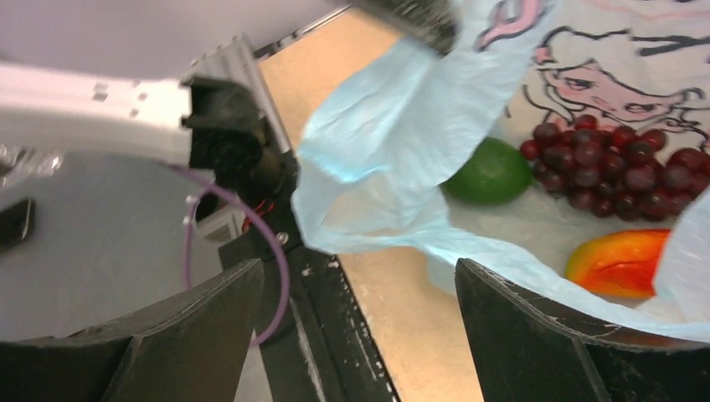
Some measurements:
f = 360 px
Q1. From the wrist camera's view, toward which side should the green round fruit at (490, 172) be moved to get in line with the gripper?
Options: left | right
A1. left

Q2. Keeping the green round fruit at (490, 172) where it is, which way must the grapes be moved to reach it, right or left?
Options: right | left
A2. left

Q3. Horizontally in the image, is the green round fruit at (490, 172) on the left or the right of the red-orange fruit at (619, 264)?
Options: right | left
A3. left

